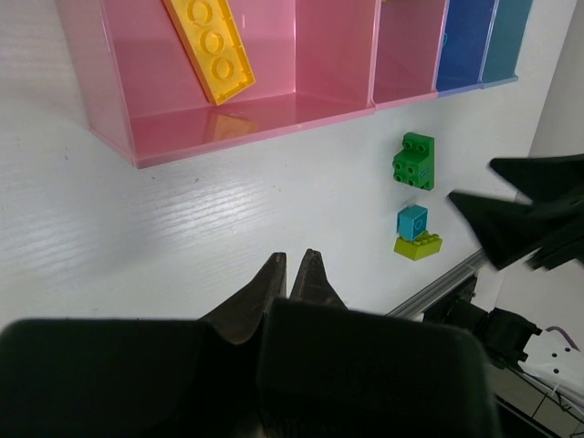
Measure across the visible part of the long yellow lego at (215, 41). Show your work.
Actual span ≈ 3.4 cm
Edges: (188, 54), (238, 31)
Span in pixels = √((238 - 188)² + (54 - 31)²) = 55 px
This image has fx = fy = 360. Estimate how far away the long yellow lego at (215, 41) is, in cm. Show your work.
Distance from the camera = focal length × actual span / span in pixels = 360 × 3.4 / 55 = 22.3 cm
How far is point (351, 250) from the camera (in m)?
0.401
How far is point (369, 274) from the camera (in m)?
0.445
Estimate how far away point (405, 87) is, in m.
0.280
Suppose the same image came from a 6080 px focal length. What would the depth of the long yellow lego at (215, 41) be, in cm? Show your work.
Distance from the camera = focal length × actual span / span in pixels = 6080 × 3.4 / 55 = 375.9 cm
